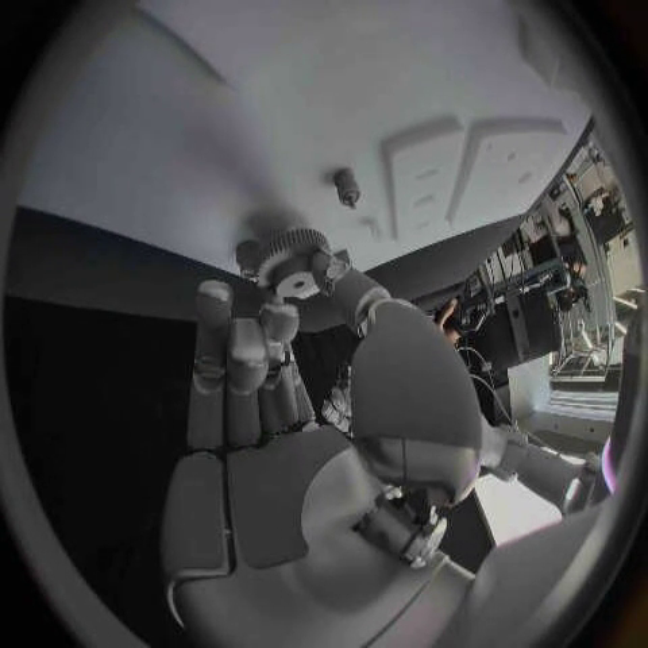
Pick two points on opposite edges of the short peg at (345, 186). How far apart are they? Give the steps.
Physical size ~ 2.3 cm
Opposite edges: (339, 169), (355, 208)
Size in pixels = sqrt((355 - 339)**2 + (208 - 169)**2) = 42 px
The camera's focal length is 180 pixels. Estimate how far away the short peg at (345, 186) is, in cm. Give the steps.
Distance from the camera = focal length * physical size / size in pixels = 180 * 2.3 / 42 = 9.9 cm
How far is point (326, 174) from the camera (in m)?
0.10
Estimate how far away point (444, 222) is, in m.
0.16
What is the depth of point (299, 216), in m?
0.13
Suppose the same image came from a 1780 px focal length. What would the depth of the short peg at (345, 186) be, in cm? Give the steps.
Distance from the camera = focal length * physical size / size in pixels = 1780 * 2.3 / 42 = 97.5 cm
